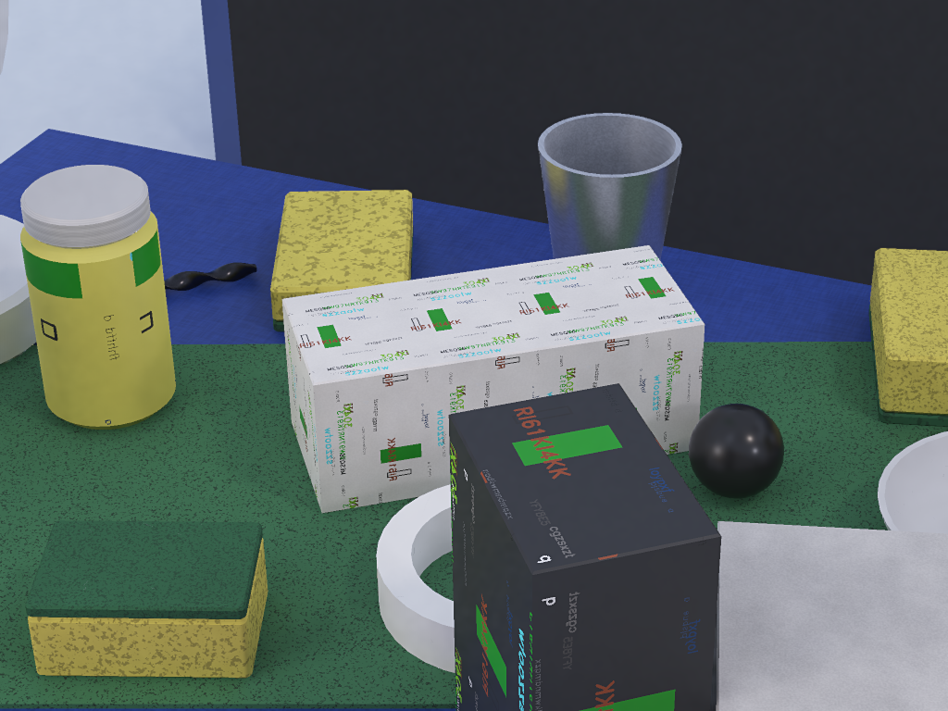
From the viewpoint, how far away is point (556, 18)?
4.369ft

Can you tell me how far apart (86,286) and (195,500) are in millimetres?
109

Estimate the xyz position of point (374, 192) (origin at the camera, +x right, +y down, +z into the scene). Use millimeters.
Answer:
(-55, -91, 1096)

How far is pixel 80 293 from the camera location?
897 mm

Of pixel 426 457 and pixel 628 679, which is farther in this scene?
pixel 426 457

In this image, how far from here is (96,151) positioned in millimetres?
1202

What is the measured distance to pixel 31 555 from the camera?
0.865 m

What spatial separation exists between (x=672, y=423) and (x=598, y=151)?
0.638 ft

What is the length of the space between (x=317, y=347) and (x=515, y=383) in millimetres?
89

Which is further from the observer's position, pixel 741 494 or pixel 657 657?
pixel 741 494

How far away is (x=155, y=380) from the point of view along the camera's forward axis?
939 mm

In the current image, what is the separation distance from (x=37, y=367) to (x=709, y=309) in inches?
13.71

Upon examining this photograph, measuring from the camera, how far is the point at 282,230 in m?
1.059

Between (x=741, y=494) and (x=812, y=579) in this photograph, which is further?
(x=741, y=494)

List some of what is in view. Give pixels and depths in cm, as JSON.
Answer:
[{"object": "jar", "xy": [97, 296], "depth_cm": 89.9}, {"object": "ball", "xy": [736, 451], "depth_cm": 86.5}]

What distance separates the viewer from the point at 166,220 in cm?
112.6

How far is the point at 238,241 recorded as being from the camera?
1105 mm

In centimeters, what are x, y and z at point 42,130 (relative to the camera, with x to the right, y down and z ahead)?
(-71.2, -37.2, 324.7)
